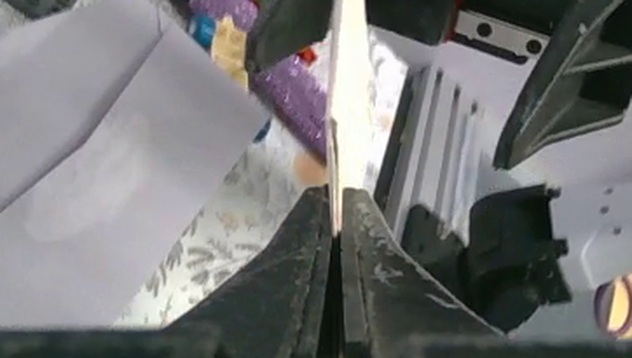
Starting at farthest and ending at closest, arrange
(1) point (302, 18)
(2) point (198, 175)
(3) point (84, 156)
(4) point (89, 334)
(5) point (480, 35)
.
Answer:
(2) point (198, 175), (3) point (84, 156), (5) point (480, 35), (1) point (302, 18), (4) point (89, 334)

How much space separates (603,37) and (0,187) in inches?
13.07

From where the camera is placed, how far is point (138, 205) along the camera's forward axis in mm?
467

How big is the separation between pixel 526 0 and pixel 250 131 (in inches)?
10.95

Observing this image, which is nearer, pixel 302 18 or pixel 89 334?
pixel 89 334

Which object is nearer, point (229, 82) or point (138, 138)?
point (138, 138)

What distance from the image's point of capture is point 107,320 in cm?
45.1

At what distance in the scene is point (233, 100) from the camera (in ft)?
1.71

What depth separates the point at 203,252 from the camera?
52.1cm

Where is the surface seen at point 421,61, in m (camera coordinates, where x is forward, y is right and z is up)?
(0.842, 0.120, 0.133)

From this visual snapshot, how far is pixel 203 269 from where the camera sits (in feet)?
1.69

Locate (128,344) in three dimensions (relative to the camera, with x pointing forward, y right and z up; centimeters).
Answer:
(3.5, -0.8, -0.7)

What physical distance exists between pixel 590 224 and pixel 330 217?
17.24 inches

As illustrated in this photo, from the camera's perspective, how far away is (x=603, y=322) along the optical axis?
0.83 meters

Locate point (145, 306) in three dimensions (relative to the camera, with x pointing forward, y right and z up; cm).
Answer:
(47.5, -10.4, -7.7)

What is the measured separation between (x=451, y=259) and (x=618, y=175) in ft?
1.32

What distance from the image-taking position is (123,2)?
0.50 metres

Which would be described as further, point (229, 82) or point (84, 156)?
point (229, 82)

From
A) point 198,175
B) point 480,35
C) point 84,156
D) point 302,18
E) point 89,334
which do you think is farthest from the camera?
point 198,175

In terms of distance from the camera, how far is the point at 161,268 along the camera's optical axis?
0.49 metres

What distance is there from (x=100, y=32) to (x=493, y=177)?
0.49 meters

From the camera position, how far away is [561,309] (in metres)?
0.78

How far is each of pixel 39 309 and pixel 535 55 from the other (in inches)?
11.92
